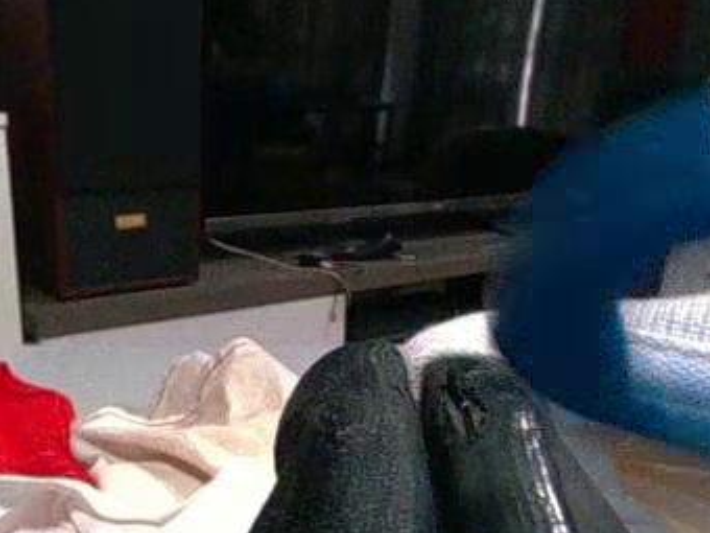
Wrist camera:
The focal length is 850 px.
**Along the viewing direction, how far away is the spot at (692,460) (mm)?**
97 millimeters

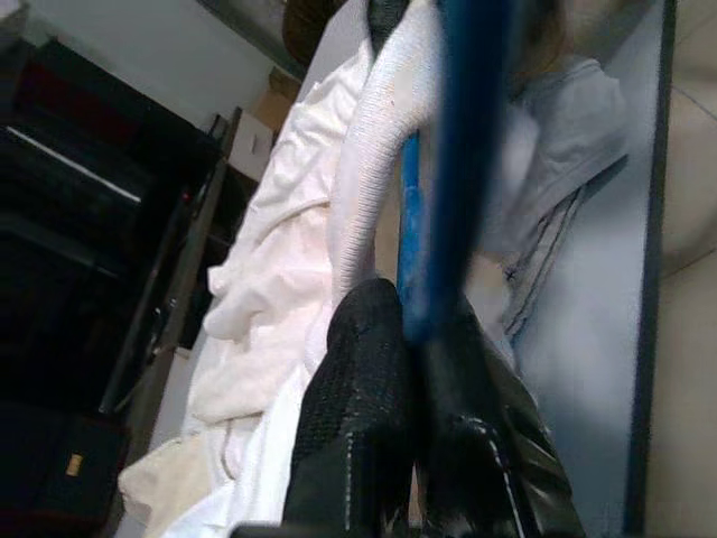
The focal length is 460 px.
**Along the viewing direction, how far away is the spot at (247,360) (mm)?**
442 millimeters

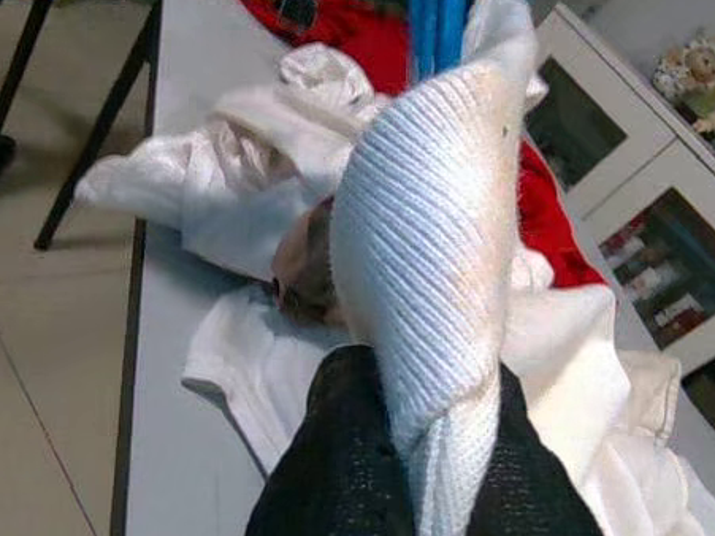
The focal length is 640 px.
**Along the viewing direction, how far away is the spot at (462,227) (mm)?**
66 millimeters

